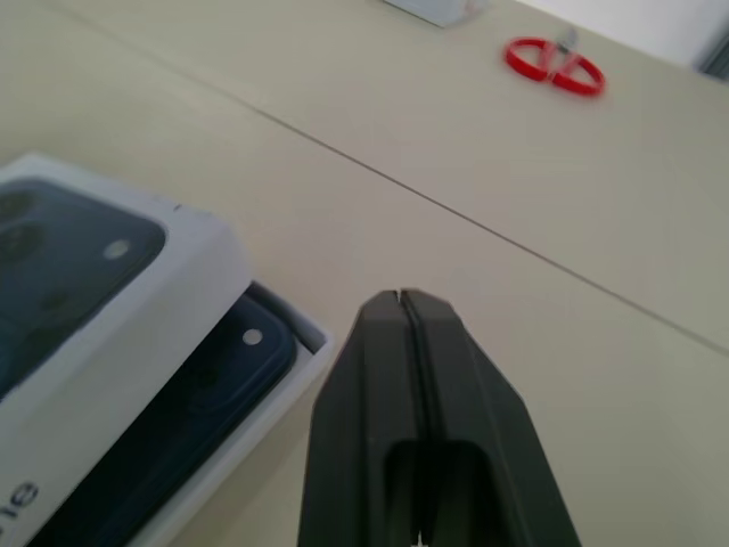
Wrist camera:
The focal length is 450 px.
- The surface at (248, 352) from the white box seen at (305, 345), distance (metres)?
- 0.021 m
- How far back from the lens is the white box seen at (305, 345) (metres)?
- 0.147 m
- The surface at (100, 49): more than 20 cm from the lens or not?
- yes
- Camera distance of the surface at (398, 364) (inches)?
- 2.7 in
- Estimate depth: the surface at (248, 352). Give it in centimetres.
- 13.3 cm
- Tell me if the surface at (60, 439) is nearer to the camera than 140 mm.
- yes
